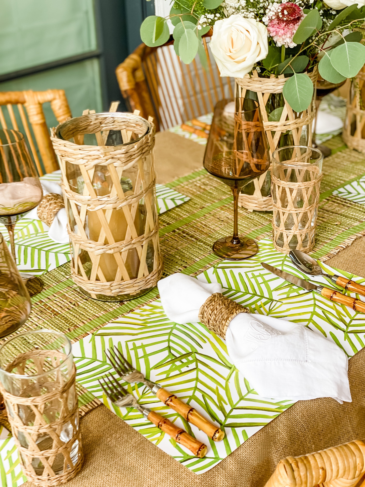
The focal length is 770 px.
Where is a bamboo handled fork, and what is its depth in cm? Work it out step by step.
Position in the image: (163, 394)
Opposite edges: (105, 353), (222, 438)
Size in pixels = sqrt((222 - 105)**2 + (438 - 353)**2) = 145 px
Physical size ~ 17.5 cm
Depth = focal length * physical size / size in pixels = 770 * 17.5 / 145 = 92.9 cm
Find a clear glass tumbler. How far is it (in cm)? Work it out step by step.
Position in the image: (295, 196)
Opposite edges: (287, 252), (298, 145)
Size in pixels = sqrt((298 - 287)**2 + (252 - 145)**2) = 108 px
Physical size ~ 16.6 cm
Depth = focal length * physical size / size in pixels = 770 * 16.6 / 108 = 118.4 cm
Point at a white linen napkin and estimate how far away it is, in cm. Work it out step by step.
Position in the image: (266, 346)
Opposite edges: (157, 284), (350, 393)
Size in pixels = sqrt((350 - 157)**2 + (393 - 284)**2) = 222 px
Physical size ~ 28.1 cm
Depth = focal length * physical size / size in pixels = 770 * 28.1 / 222 = 97.5 cm
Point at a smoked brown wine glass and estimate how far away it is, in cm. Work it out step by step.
Position in the image: (237, 161)
Opposite edges: (235, 259), (237, 97)
Size in pixels = sqrt((237 - 235)**2 + (259 - 97)**2) = 162 px
Physical size ~ 24.4 cm
Depth = focal length * physical size / size in pixels = 770 * 24.4 / 162 = 116.0 cm
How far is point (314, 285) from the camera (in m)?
1.122
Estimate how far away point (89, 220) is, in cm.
106.5
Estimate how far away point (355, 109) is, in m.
1.510
